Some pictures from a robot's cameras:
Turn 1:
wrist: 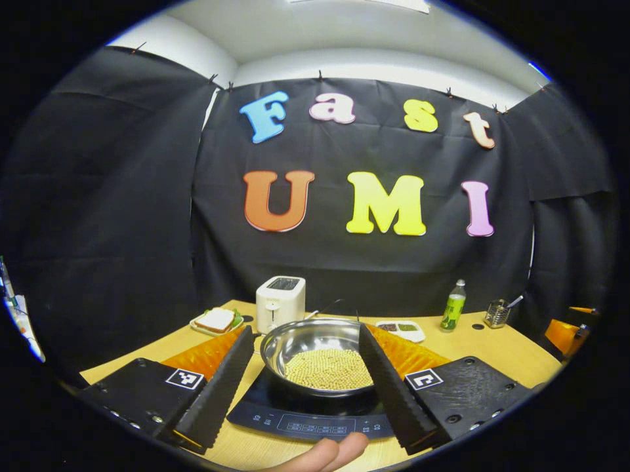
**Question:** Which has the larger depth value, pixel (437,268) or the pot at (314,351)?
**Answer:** pixel (437,268)

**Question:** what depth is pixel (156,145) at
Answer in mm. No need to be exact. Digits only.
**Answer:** 651

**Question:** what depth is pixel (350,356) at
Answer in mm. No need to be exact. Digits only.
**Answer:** 376

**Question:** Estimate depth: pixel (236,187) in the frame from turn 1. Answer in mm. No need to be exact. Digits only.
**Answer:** 885

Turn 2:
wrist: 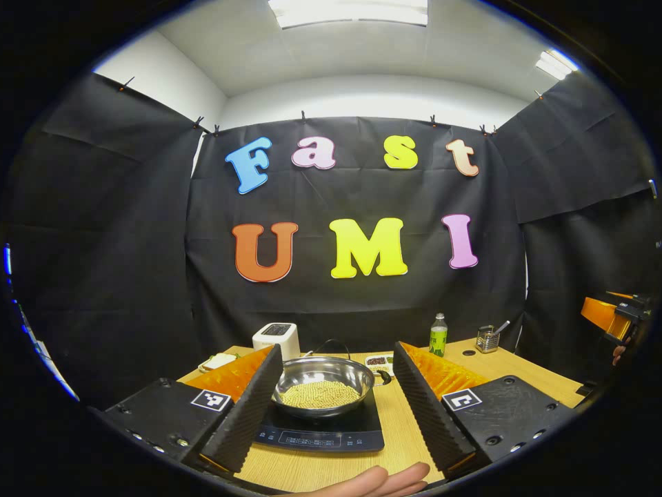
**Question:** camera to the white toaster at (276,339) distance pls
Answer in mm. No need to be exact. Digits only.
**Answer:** 611

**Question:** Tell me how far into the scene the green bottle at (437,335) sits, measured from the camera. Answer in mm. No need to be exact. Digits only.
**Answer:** 605

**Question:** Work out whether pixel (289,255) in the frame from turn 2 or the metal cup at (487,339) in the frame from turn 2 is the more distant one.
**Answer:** pixel (289,255) in the frame from turn 2

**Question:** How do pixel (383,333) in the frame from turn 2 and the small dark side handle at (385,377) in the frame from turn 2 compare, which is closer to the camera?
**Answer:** small dark side handle at (385,377) in the frame from turn 2

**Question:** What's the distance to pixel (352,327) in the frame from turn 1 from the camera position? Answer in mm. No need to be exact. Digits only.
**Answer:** 443

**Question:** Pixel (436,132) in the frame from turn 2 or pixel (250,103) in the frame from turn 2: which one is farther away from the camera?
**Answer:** pixel (250,103) in the frame from turn 2

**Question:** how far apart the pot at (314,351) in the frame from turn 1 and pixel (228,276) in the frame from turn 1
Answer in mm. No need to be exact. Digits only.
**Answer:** 627

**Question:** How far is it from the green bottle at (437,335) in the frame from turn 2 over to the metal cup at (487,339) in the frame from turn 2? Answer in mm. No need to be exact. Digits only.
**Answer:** 198

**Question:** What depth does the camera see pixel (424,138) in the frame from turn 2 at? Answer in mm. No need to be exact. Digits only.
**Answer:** 1007

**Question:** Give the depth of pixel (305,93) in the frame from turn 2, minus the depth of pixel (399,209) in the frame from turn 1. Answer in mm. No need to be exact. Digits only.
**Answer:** 672

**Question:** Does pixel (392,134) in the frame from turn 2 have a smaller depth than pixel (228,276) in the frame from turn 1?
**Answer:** no

